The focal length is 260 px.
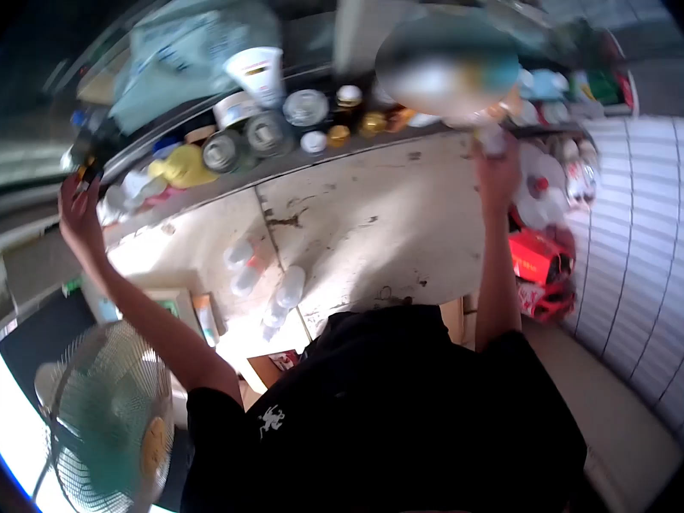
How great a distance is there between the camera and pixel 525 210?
0.65m

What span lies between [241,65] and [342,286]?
18.05 inches

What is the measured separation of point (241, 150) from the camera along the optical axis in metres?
0.32

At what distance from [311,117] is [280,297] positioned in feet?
1.00

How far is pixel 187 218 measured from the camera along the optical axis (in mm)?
500

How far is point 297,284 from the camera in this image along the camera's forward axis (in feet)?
1.60

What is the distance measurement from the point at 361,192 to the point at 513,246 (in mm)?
1100

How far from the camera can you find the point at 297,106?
25.9cm

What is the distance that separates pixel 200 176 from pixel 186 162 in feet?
0.12

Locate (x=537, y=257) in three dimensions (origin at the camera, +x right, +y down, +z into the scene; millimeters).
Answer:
(941, 16, 1010)

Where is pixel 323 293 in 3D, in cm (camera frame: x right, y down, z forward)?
(-3.9, 8.1, 56.9)

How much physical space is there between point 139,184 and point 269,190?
0.908 feet

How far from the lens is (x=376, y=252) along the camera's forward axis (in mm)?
546

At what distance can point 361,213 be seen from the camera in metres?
0.52

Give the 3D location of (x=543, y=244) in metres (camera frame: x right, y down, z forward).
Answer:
(1.027, -0.049, 1.049)

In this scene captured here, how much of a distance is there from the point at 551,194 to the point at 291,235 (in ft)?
2.59

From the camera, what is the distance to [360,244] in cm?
54.0

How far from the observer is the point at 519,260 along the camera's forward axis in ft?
3.56
